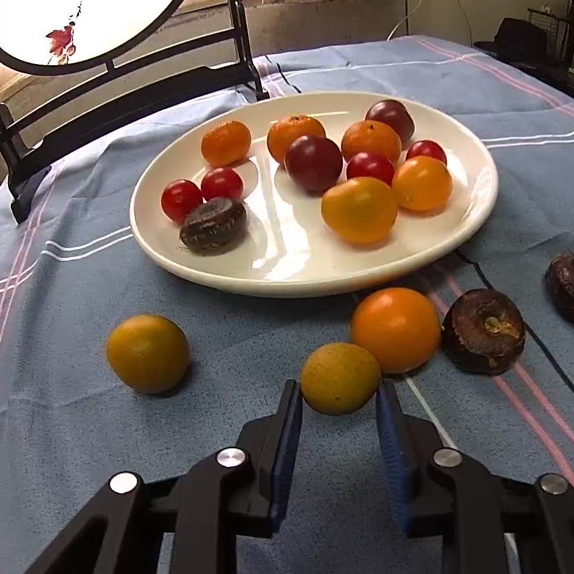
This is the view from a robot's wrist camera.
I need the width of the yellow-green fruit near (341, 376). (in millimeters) Looks like 27 millimeters.
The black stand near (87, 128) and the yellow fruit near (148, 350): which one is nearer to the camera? It's the yellow fruit.
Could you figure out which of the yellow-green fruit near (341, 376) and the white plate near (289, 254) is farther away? The white plate is the more distant one.
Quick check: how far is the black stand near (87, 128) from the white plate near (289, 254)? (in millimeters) Straight line: 373 millimeters.
